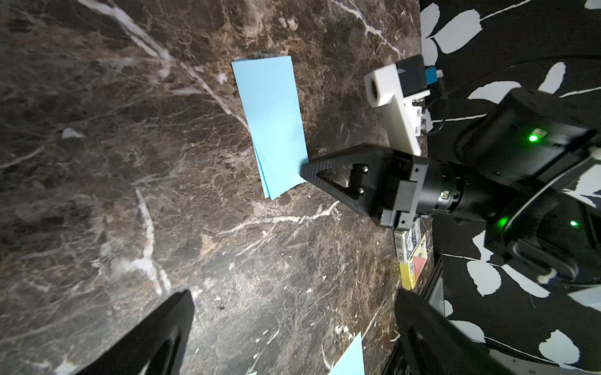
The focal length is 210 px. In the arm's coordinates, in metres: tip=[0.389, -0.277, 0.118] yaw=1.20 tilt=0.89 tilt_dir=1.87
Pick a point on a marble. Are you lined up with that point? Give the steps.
Marble: pixel (138, 215)
Going straight down, the gripper lands at: (209, 253)
Gap right in the image ≈ -0.045 m
Gap up in the image ≈ 0.032 m
Image right, in the arm's axes = (cos(yaw), sin(yaw)) = (cos(1.20), sin(1.20)) = (0.362, 0.932)
Image up, in the arm's axes = (-sin(yaw), cos(yaw)) = (-0.932, 0.362)
Move = gap right · image right + gap up · image up = -0.045 · (0.362, 0.932) + 0.032 · (-0.932, 0.362) = (-0.046, -0.030) m
New position = tip + move = (0.389, -0.277) + (-0.046, -0.030) = (0.343, -0.307) m
Distance to move = √((-0.046)² + (-0.030)²) = 0.055 m
Lined up (within 0.02 m)? 0.055 ≥ 0.02, so no
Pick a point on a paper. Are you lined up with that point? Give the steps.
Paper: pixel (266, 82)
Going straight down, the gripper lands at: (209, 253)
Gap right in the image ≈ 0.051 m
Gap up in the image ≈ 0.143 m
Image right, in the arm's axes = (cos(yaw), sin(yaw)) = (cos(1.20), sin(1.20)) = (0.362, 0.932)
Image up, in the arm's axes = (-sin(yaw), cos(yaw)) = (-0.932, 0.362)
Move = gap right · image right + gap up · image up = 0.051 · (0.362, 0.932) + 0.143 · (-0.932, 0.362) = (-0.115, 0.099) m
New position = tip + move = (0.389, -0.277) + (-0.115, 0.099) = (0.274, -0.178) m
Distance to move = √((-0.115)² + 0.099²) = 0.152 m
Lined up (within 0.02 m)? 0.152 ≥ 0.02, so no
